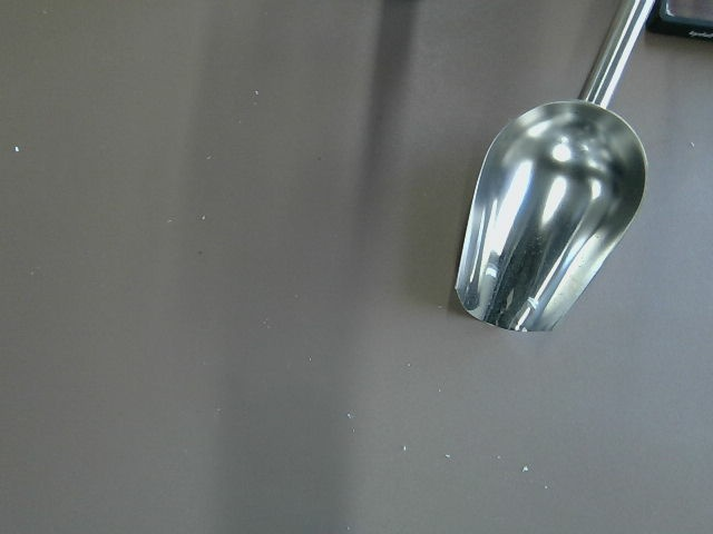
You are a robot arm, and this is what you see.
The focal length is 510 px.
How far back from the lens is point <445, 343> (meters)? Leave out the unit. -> 0.347
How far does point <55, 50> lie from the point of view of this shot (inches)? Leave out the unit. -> 14.5
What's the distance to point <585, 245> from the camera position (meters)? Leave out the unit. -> 0.320
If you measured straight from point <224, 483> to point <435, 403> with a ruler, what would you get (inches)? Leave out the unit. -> 6.0
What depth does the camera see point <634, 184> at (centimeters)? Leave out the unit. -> 30.5
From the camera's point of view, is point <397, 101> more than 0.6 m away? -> no
